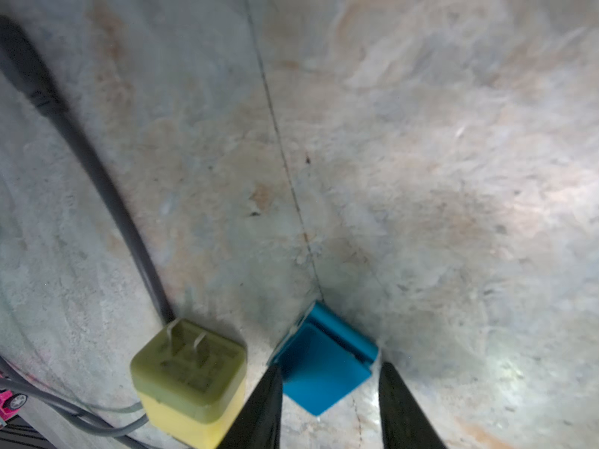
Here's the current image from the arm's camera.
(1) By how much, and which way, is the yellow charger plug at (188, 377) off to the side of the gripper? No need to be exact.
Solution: It comes to 0.06 meters left.
